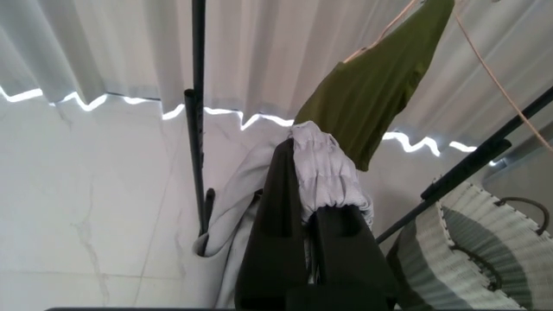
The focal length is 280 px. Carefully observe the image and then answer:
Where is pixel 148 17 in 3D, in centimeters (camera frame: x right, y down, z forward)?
(-48.1, -54.7, 108.5)

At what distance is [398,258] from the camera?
1067 millimetres

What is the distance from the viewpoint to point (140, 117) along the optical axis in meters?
1.415

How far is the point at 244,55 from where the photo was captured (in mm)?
1253

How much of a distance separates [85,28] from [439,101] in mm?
1710

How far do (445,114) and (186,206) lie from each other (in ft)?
4.714

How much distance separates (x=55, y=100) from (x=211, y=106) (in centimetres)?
74.6

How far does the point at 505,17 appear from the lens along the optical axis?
1105 millimetres

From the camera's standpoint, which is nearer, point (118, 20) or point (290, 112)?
point (118, 20)

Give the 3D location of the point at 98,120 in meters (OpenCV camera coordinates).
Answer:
(-0.845, -0.186, 1.363)

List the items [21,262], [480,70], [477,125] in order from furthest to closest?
1. [477,125]
2. [480,70]
3. [21,262]

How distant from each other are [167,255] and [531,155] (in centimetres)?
182.7

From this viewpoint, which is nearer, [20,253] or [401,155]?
[20,253]

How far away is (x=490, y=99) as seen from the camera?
1.433 meters

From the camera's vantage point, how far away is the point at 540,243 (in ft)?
2.954

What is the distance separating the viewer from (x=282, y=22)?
1.150 meters

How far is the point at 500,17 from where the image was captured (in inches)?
43.57

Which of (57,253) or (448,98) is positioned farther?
(448,98)

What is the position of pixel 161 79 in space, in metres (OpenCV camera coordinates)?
(-0.518, -0.367, 1.310)

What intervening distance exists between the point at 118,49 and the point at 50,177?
617 mm

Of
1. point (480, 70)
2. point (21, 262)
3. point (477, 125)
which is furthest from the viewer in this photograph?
point (477, 125)

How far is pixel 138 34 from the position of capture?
3.863 ft

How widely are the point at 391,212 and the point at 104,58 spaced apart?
156.0cm
